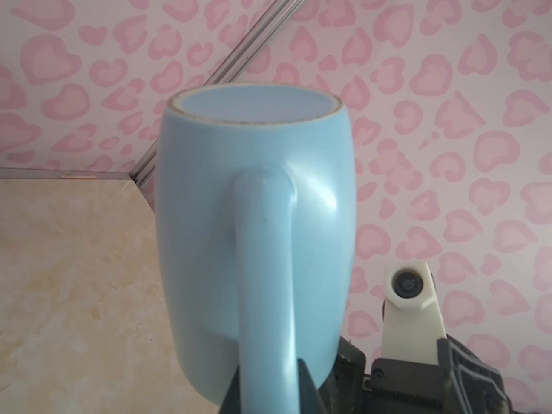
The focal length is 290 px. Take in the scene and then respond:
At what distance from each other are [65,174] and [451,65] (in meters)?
0.749

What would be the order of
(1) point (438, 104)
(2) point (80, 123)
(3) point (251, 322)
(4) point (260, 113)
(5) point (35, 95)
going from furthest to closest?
(1) point (438, 104) → (2) point (80, 123) → (5) point (35, 95) → (4) point (260, 113) → (3) point (251, 322)

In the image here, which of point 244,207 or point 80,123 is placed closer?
point 244,207

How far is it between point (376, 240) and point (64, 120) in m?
0.609

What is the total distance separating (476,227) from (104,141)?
740 mm

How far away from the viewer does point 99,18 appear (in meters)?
0.388

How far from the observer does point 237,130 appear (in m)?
0.078

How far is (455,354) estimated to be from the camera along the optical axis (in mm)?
128

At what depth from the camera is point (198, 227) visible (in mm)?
84

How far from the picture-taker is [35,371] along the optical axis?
0.325 meters

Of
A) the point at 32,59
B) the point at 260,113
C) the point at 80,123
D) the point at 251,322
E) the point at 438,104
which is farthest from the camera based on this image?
the point at 438,104

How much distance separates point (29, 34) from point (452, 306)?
78.6cm

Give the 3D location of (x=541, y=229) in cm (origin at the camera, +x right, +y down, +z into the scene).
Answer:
(46.8, 3.8, 51.5)

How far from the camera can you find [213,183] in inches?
3.15

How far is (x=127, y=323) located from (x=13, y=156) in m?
0.318

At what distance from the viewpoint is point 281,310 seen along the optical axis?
0.066 meters

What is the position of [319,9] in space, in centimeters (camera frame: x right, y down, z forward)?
(8.6, -37.3, 58.6)

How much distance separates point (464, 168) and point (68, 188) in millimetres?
735

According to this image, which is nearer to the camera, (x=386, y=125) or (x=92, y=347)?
(x=92, y=347)

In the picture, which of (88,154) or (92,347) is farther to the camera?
(88,154)

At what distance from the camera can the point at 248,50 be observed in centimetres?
61.0

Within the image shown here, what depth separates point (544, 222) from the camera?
1.682ft

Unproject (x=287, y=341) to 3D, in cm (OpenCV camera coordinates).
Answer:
(0.3, 2.9, 6.6)
